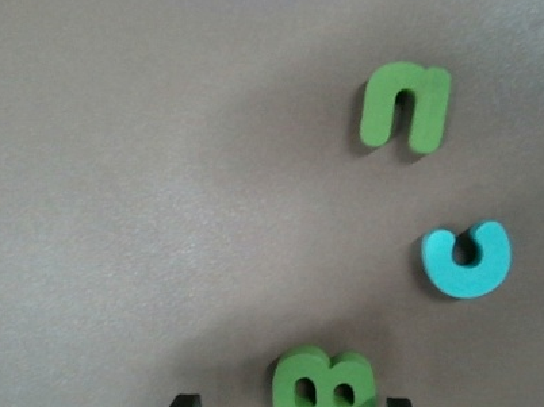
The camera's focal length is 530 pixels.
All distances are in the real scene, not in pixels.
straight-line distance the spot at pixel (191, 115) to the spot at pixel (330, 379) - 90mm
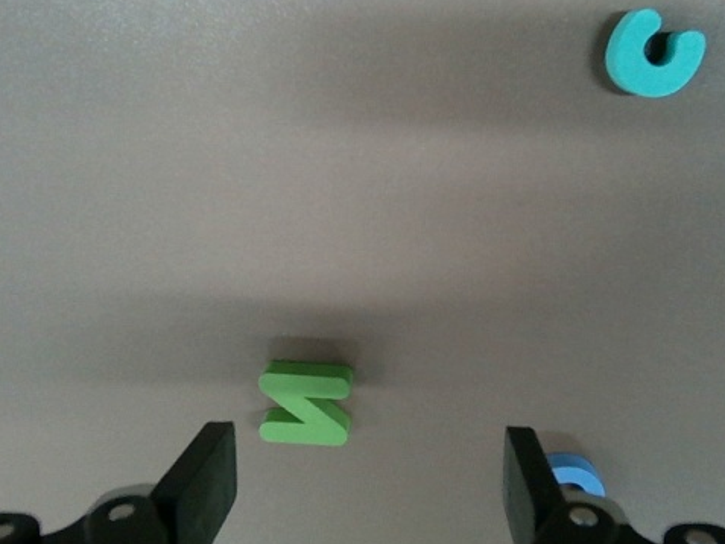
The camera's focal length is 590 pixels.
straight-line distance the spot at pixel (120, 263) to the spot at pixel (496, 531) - 176mm
